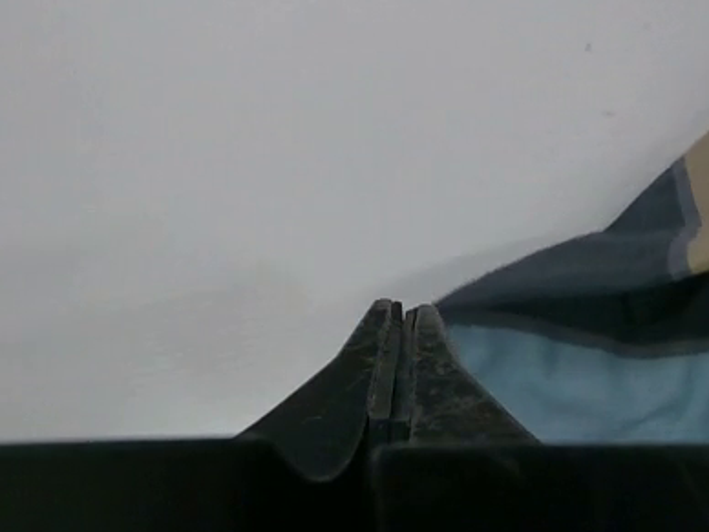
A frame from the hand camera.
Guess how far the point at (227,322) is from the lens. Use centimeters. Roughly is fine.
42
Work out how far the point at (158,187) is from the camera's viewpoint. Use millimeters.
452
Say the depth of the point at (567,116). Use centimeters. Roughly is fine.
44
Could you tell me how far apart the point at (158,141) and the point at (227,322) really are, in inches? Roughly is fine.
5
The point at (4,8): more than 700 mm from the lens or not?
no
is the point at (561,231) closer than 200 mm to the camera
no
